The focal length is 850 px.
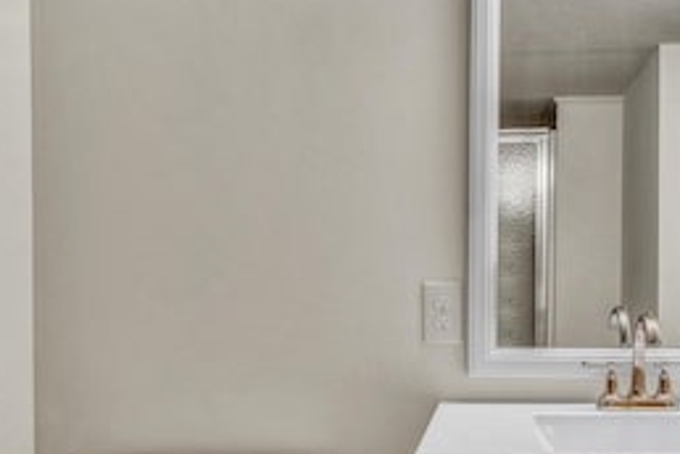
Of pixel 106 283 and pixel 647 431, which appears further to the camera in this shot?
pixel 106 283

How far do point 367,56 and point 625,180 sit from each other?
1.89 feet

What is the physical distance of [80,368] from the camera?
6.05 feet

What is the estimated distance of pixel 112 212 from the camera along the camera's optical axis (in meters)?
1.85

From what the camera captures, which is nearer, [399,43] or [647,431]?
[647,431]

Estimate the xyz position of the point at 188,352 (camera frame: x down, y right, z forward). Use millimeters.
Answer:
(256, -289, 1807)

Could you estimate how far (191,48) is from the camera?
1836mm

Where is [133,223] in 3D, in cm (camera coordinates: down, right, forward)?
(0, -39, 184)

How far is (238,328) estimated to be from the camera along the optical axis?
1.79 metres

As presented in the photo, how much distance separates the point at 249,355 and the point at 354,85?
58 centimetres

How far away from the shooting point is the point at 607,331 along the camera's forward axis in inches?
64.4

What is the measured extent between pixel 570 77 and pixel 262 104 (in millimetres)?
619

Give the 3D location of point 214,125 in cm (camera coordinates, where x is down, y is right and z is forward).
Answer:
(-20, -23, 182)

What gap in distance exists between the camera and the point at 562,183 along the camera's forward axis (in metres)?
1.66

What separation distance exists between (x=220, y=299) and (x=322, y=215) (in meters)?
0.27

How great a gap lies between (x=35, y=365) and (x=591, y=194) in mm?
1163

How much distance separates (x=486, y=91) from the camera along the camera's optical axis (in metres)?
1.70

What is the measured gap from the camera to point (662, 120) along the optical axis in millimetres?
1614

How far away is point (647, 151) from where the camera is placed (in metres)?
1.61

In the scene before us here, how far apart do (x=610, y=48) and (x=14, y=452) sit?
140 centimetres
